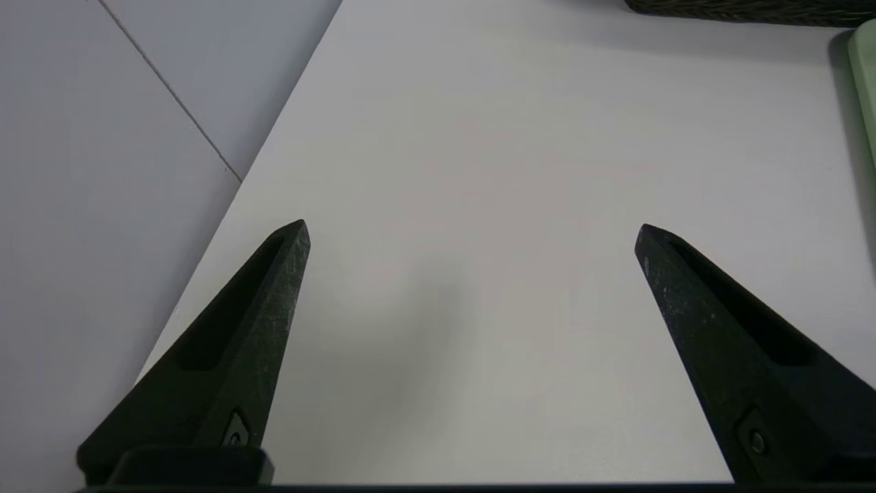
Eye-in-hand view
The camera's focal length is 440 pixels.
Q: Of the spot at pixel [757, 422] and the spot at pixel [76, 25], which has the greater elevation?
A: The spot at pixel [757, 422] is higher.
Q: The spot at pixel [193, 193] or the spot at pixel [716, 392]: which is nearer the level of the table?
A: The spot at pixel [193, 193] is lower.
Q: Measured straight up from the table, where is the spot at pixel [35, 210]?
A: It's 0.097m up.
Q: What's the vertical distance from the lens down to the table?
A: The camera is at 0.253m.
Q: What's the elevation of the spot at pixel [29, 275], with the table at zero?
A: It's 0.082m up.
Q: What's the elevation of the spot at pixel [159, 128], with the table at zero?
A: Its height is 0.072m.
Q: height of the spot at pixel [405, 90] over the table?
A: Its height is 0.000m.
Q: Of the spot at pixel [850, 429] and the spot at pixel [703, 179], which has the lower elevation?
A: The spot at pixel [703, 179] is lower.
